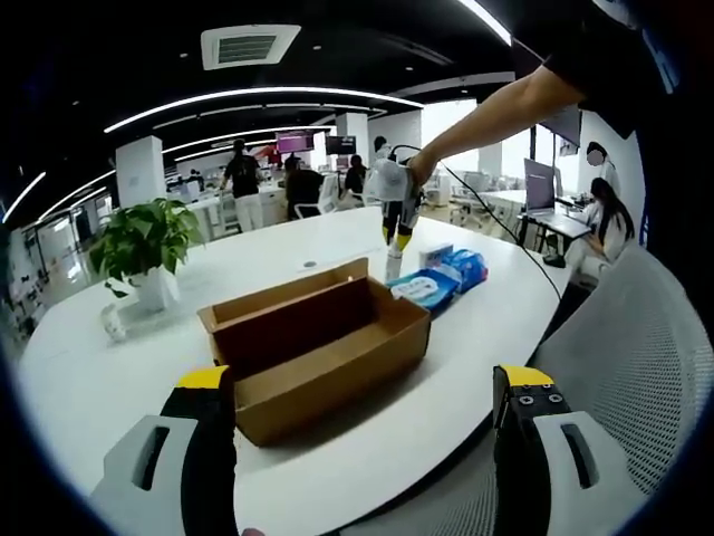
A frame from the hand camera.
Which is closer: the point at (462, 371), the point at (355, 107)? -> The point at (462, 371)
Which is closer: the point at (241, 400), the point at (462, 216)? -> The point at (241, 400)
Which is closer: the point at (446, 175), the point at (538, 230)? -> The point at (538, 230)
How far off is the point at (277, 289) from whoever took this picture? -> 49 cm
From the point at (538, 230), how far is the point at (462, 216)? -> 258 cm
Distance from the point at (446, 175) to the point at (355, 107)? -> 339 cm
